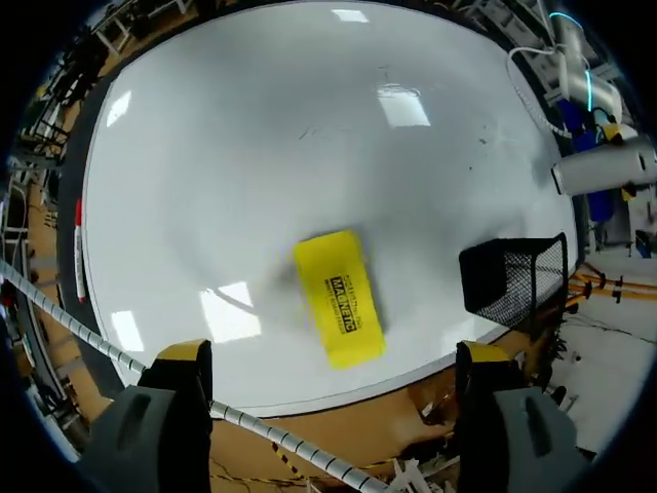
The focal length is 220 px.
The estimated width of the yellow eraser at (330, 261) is 0.05 m.
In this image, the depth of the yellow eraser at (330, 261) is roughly 0.16 m.
